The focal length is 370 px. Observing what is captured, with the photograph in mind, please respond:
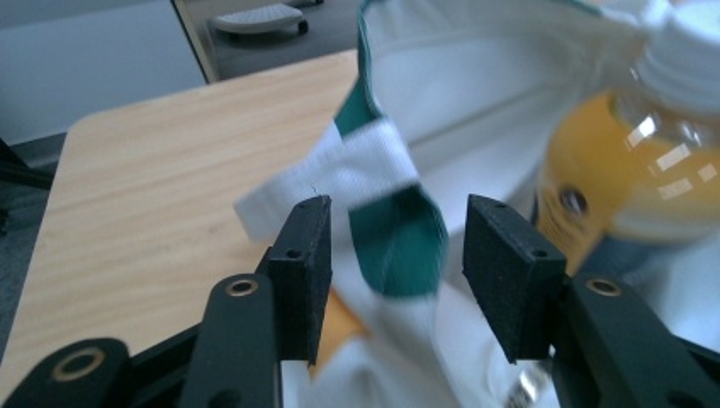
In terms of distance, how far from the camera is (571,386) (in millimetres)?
66

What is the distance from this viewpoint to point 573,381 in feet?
0.21

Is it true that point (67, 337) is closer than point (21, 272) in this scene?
Yes

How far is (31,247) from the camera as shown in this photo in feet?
3.47

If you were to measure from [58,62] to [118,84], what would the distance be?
16.0 cm

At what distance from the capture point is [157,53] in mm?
1220

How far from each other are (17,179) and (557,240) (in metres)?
1.39

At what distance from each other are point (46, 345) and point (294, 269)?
243mm

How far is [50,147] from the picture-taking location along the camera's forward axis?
1.29 metres

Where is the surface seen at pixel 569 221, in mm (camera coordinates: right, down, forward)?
(75, 6, 131)

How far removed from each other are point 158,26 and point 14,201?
2.399 ft

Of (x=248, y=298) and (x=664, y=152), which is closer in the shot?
(x=248, y=298)

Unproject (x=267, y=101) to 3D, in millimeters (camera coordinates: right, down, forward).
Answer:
(-95, -105, 376)

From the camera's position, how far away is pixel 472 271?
98 mm

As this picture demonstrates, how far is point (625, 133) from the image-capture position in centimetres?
10.9

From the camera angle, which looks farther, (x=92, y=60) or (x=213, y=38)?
(x=213, y=38)

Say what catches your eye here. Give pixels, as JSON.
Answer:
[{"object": "green-and-white strap", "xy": [372, 194]}]

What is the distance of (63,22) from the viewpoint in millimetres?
1077
